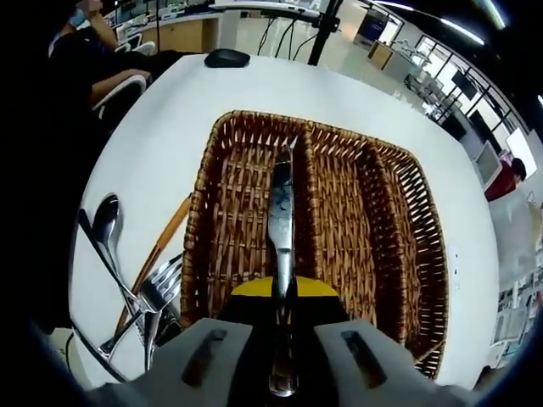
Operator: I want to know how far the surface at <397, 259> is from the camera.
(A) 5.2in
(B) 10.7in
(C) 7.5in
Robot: (A) 5.2in
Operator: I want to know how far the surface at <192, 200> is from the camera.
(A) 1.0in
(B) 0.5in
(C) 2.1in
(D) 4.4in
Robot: (D) 4.4in
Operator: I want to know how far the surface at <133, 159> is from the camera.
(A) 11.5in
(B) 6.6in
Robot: (B) 6.6in
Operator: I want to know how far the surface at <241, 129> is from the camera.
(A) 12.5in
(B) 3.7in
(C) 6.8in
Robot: (C) 6.8in
